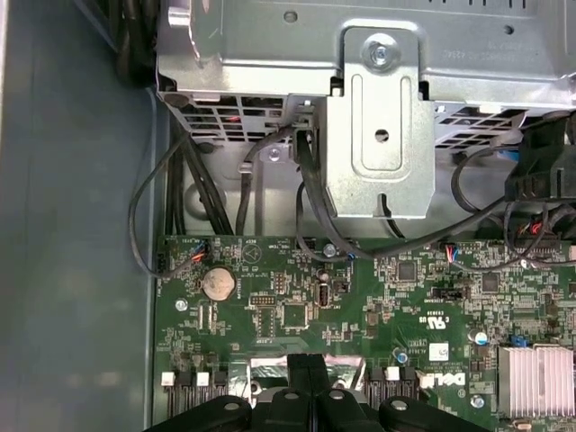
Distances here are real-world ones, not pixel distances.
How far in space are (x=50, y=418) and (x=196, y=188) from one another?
0.511 feet

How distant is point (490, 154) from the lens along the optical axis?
0.254 meters

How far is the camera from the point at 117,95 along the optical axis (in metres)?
0.169

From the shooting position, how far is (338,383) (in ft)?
0.745

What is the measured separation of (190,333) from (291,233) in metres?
0.092

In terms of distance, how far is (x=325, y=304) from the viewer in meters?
0.218

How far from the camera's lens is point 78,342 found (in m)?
0.136

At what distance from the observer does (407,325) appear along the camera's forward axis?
9.24 inches

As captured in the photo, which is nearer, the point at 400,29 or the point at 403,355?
the point at 400,29

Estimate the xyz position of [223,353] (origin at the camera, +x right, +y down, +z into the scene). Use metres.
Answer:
(-0.040, 0.085, 0.227)

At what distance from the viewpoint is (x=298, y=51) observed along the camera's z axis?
0.154m

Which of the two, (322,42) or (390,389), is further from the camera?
(390,389)

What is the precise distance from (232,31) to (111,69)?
5.9cm

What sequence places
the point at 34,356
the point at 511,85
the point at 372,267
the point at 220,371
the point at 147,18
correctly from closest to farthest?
the point at 34,356
the point at 147,18
the point at 511,85
the point at 220,371
the point at 372,267

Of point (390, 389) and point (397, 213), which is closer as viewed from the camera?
point (397, 213)

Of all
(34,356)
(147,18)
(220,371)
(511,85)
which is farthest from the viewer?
(220,371)

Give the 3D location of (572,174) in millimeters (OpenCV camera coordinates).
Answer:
(135, -21, 166)

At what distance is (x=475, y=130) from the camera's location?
202 millimetres

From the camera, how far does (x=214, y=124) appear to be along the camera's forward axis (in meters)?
0.202

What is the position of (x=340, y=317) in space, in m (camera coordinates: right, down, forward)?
(0.035, 0.063, 0.232)

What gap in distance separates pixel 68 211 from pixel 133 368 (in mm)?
111

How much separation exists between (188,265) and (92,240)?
0.070 meters

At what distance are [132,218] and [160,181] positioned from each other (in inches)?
2.04
